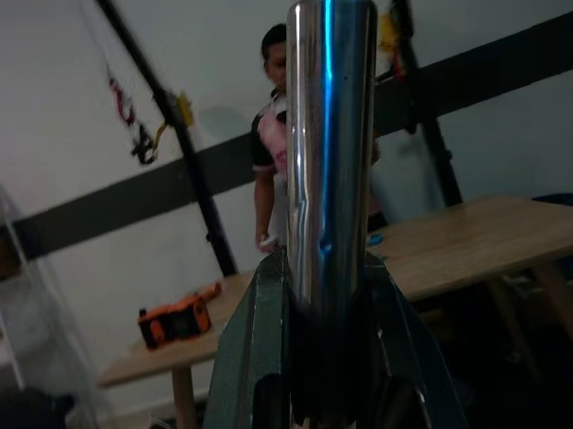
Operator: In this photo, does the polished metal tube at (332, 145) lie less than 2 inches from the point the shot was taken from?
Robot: no
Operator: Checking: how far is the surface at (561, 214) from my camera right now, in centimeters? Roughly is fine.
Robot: Close to 78 centimeters.
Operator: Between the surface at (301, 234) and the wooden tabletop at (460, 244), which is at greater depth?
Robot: My answer is the wooden tabletop at (460, 244).
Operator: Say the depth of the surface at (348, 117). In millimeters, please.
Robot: Maybe 73 millimeters.
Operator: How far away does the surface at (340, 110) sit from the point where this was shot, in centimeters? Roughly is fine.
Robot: 7 centimeters from the camera.
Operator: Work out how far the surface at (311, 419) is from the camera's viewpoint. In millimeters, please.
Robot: Somewhere near 81 millimeters.
